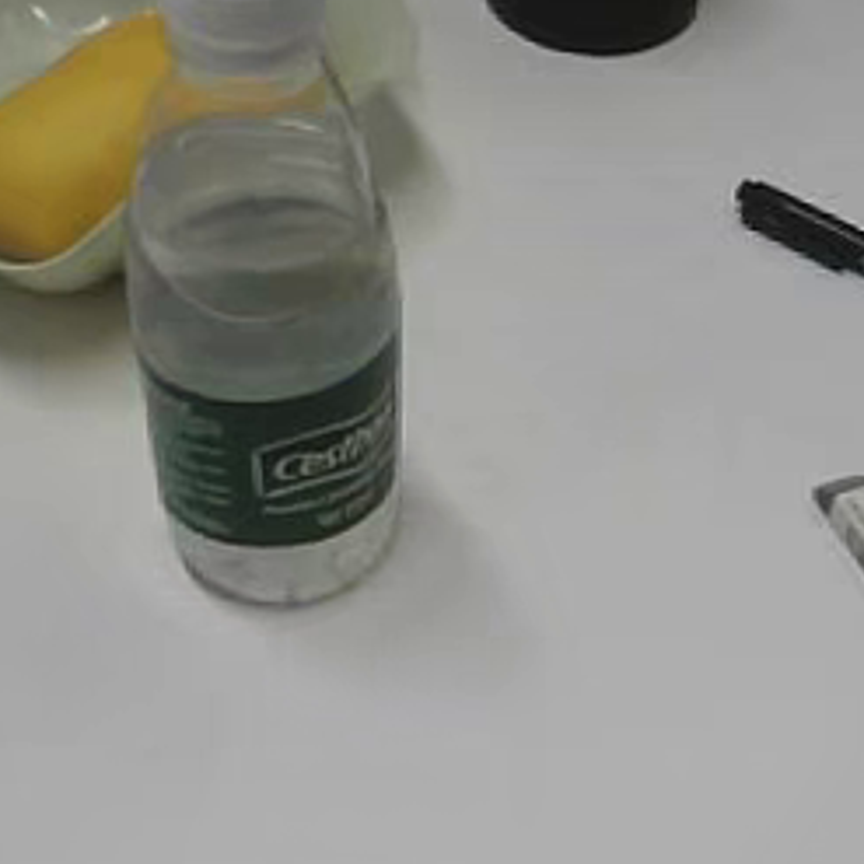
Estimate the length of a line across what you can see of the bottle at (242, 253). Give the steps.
True span ≈ 5.6 cm
Endpoints: (127, 253), (393, 253)
Span in the image = 393 − 127 = 266 px
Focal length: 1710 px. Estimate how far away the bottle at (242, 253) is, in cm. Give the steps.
Distance = focal length × true span ÷ span in the image = 1710 × 5.6 ÷ 266 = 36.0 cm
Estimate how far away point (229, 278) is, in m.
0.36
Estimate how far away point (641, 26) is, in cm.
59.5
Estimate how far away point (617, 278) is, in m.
0.53
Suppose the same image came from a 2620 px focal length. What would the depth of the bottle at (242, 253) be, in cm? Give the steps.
Distance = focal length × true span ÷ span in the image = 2620 × 5.6 ÷ 266 = 55.2 cm
